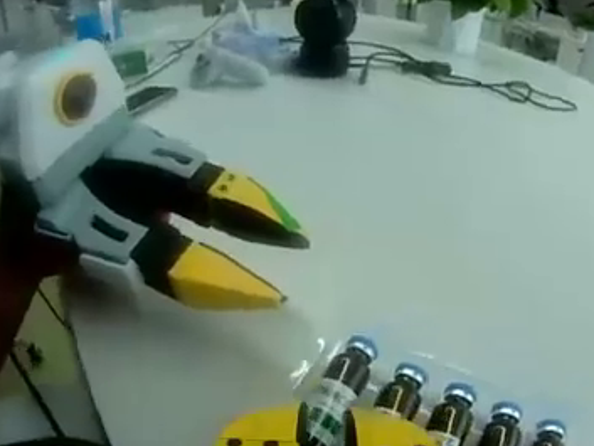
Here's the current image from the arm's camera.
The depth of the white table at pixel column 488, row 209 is 25.3 cm.
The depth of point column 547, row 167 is 30.7 cm.
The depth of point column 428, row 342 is 17.0 cm.
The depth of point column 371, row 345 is 16.5 cm.
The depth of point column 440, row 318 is 18.0 cm.
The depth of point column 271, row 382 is 15.9 cm.
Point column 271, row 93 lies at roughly 46.9 cm from the camera.
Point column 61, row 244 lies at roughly 14.9 cm from the camera.
